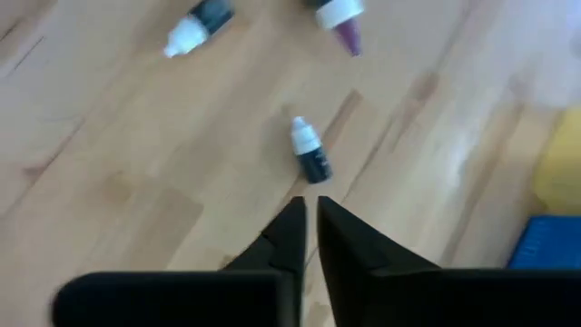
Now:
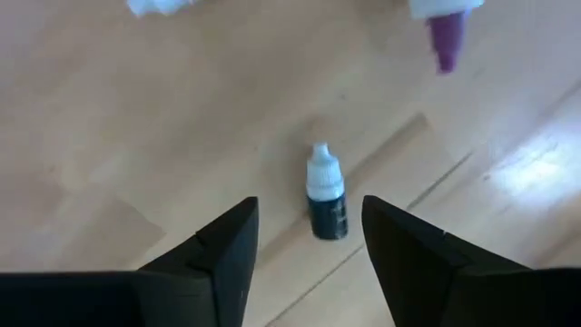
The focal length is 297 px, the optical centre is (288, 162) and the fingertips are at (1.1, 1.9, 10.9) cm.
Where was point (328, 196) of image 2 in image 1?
[310, 148]
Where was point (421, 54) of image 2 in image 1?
[338, 51]
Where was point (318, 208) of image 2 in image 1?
[305, 160]
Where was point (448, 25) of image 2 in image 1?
[346, 27]
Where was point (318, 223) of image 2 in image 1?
[308, 172]
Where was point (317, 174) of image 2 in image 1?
[298, 135]
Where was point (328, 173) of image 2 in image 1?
[306, 132]
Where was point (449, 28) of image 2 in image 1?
[347, 28]
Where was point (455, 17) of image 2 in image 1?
[348, 21]
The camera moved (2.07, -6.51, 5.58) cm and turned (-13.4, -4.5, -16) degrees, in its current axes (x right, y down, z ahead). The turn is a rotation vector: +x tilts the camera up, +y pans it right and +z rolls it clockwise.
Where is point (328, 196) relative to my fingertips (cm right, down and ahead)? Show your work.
In image 1: (310, 148)
Lens distortion: small
Corrected for the turn = (310, 148) rotated by (13.4, 4.5, 16) degrees = (348, 87)
Parallax in y = 87 - 196 = -109 px
Pixels from centre = 87 - 162 = -75 px
Depth = (focal length * move down - pixels from centre * move ahead) / parallax = (297 * (-6.51) - (-75) * 5.58) / (-109) = (-1933.47 - (-418.5)) / (-109) = -1514.97 / (-109) = 13.9 cm
Right of the camera = (x - centre x) * depth / focal length = (328 - 288) * 13.9 / 297 = 1.9 cm
Down from the camera = (y - centre y) * depth / focal length = (196 - 162) * 13.9 / 297 = 1.6 cm
Offset = (right, down, depth) - fingertips = (1.9, 1.6, 13.9) - (1.1, 1.9, 10.9) = (0.8, -0.3, 3.0) cm
Would closing now pinch that exact spot? no
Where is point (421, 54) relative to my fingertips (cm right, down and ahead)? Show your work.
In image 1: (338, 51)
Lens distortion: small
Corrected for the turn = (338, 51) rotated by (13.4, 4.5, 16) degrees = (414, -15)
Parallax in y = -15 - 54 = -69 px
Pixels from centre = -15 - 162 = -177 px
Depth = (focal length * move down - pixels from centre * move ahead) / parallax = (297 * (-6.51) - (-177) * 5.58) / (-69) = (-1933.47 - (-987.66)) / (-69) = -945.81 / (-69) = 13.7 cm
Right of the camera = (x - centre x) * depth / focal length = (421 - 288) * 13.7 / 297 = 6.1 cm
Down from the camera = (y - centre y) * depth / focal length = (54 - 162) * 13.7 / 297 = -5.0 cm
Offset = (right, down, depth) - fingertips = (6.1, -5.0, 13.7) - (1.1, 1.9, 10.9) = (5.0, -6.9, 2.8) cm
Would closing now pinch that exact spot? no
